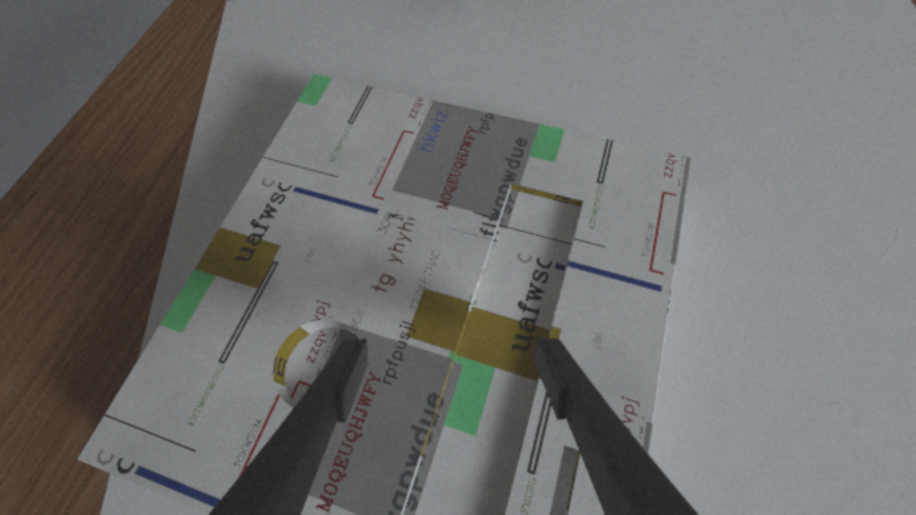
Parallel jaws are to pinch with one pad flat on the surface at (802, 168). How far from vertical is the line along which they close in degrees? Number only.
0
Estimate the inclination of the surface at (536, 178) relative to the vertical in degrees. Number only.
90
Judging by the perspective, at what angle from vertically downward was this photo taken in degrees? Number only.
25
